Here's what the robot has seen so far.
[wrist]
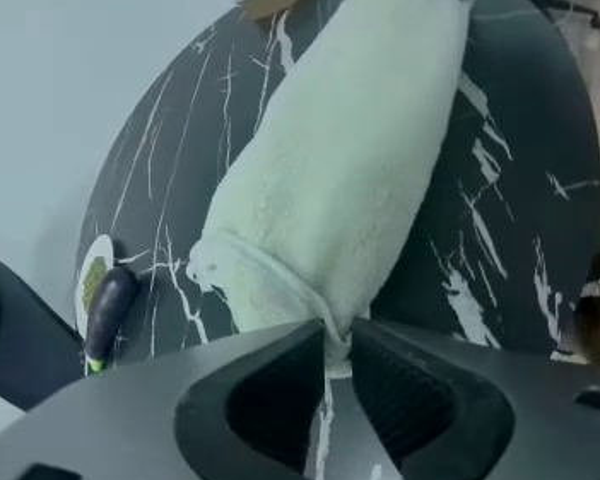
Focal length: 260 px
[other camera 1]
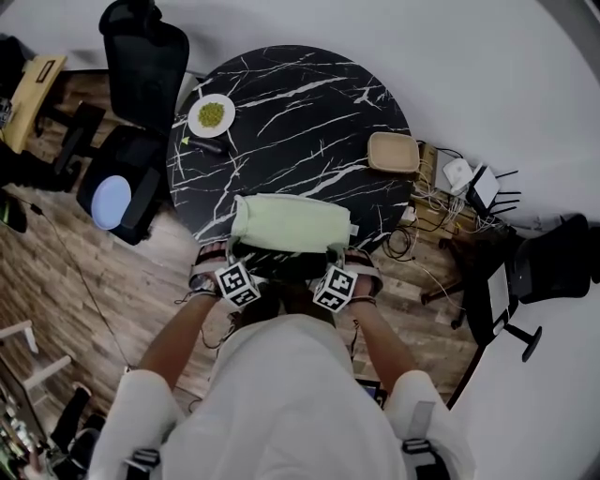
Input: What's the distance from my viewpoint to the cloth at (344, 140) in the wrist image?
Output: 0.127 m
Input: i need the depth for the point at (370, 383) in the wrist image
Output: 0.101 m
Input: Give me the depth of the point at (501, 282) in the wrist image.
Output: 0.107 m
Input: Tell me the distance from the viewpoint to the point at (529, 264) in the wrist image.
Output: 0.101 m
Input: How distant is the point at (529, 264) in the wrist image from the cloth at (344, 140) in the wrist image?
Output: 0.116 m
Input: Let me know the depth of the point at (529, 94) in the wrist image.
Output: 0.111 m
